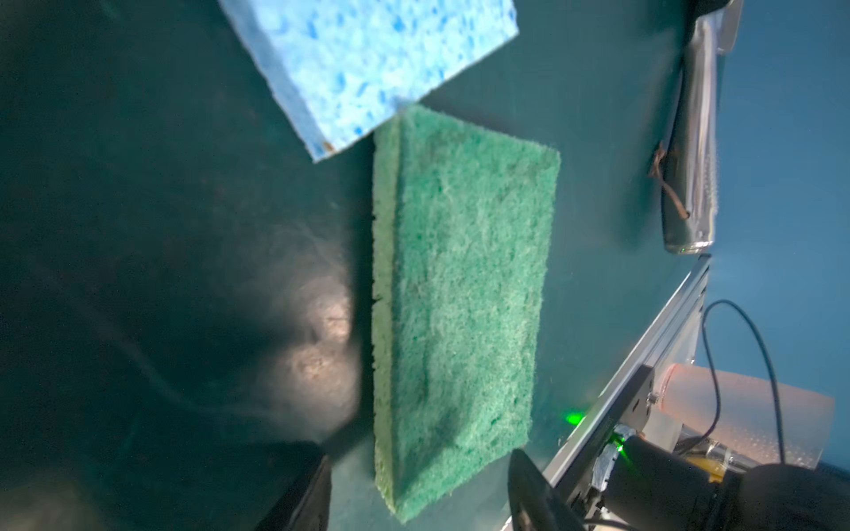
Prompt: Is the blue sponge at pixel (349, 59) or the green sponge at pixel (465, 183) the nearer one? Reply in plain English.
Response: Between the blue sponge at pixel (349, 59) and the green sponge at pixel (465, 183), the lens is nearest to the blue sponge.

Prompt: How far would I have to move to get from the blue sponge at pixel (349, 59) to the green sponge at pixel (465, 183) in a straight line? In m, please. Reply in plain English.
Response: The distance from the blue sponge at pixel (349, 59) to the green sponge at pixel (465, 183) is 0.041 meters.

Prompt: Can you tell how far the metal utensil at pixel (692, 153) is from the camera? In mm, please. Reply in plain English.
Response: The camera is separated from the metal utensil at pixel (692, 153) by 203 millimeters.

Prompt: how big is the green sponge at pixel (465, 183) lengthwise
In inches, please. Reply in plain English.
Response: Judging from the image, the green sponge at pixel (465, 183) is about 4.7 inches long.

